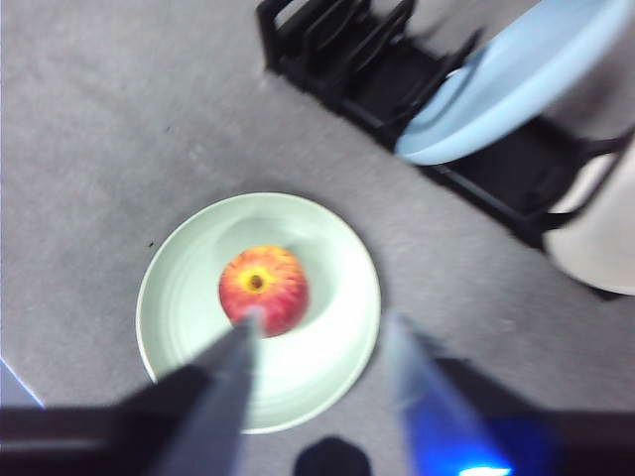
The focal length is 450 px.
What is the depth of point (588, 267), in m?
0.339
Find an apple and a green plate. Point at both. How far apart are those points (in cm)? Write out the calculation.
Apple: at (263, 278), depth ≈ 33.2 cm
Green plate: at (308, 367), depth ≈ 37.4 cm
Offset across the image ≈ 8.5 cm
Depth offset = 37.4 - 33.2 = 4.2 cm
Straight-line distance = √(offset across the image² + depth offset²) = √(8.5² + 4.2²) = 9.5 cm
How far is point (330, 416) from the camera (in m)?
0.366
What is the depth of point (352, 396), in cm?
37.1
